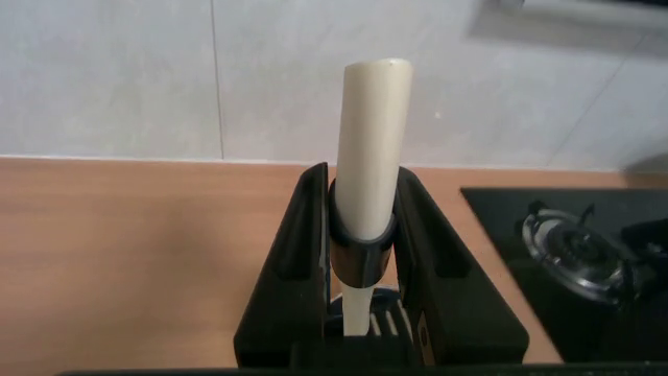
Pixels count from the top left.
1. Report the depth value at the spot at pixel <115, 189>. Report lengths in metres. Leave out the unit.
0.529
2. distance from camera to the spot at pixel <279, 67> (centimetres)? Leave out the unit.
53.1
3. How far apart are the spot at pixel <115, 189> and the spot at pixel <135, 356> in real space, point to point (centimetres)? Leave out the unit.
27.8
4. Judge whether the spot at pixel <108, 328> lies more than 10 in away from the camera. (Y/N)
Y.
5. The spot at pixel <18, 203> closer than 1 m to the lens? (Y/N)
Y.
